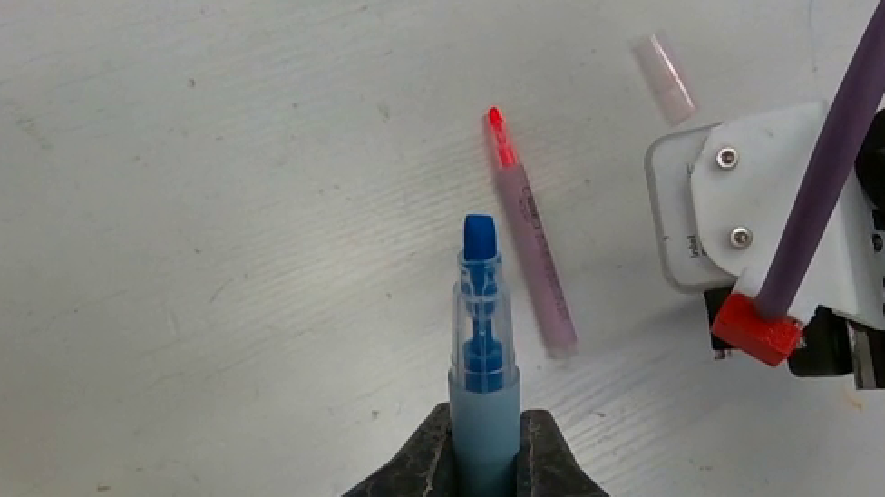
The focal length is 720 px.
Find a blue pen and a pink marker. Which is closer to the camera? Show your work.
Blue pen: at (485, 374), depth ≈ 10.3 cm
Pink marker: at (532, 247), depth ≈ 29.1 cm
Comparison: 10.3 < 29.1
Closer to the camera: blue pen
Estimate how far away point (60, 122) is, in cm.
24.2
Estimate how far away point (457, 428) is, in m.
0.110
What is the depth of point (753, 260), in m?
0.172
